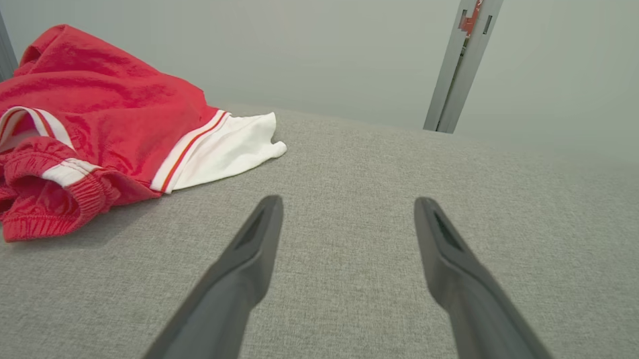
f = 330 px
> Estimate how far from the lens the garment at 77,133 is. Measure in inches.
10.0 in
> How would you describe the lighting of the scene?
The scene is brightly and fairly evenly lit.
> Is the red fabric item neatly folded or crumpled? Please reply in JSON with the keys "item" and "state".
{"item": "red fabric item", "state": "crumpled"}
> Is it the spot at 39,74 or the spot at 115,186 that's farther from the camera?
the spot at 39,74
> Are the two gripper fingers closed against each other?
No, there is a wide gap between the two gripper fingers.
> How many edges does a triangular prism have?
Nine edges
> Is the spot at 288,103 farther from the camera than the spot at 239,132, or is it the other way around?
the spot at 288,103
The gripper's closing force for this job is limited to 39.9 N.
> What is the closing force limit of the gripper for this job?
The closing force limit is 39.9 N.
